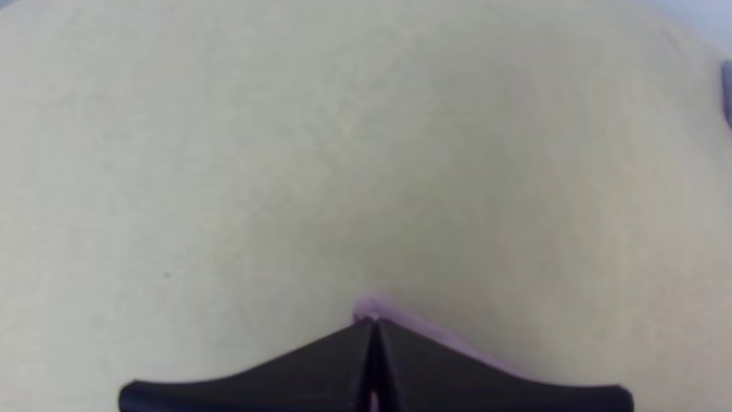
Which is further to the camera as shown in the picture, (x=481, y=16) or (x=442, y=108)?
(x=481, y=16)

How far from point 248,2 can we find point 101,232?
0.524ft

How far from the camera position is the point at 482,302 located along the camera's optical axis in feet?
0.560

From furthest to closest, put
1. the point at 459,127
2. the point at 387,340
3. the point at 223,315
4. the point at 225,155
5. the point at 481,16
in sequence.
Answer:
the point at 481,16, the point at 459,127, the point at 225,155, the point at 223,315, the point at 387,340

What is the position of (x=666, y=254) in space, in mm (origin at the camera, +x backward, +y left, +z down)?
(-203, -215, 31)

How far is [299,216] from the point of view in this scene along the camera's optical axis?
0.169 metres

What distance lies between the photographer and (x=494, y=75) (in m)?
0.216

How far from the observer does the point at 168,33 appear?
7.45 inches

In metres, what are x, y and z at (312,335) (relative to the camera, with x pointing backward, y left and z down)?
(-0.154, 0.023, 0.056)

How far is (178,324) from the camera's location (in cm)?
14.5

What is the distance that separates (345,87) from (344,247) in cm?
8.6

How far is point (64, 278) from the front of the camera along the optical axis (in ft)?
0.456

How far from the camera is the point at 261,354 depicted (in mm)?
148

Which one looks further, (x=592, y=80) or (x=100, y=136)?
(x=592, y=80)

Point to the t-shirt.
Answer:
[438, 335]

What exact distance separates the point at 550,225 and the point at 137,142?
225 millimetres

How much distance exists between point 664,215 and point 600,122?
0.086 metres

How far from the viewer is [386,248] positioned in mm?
171
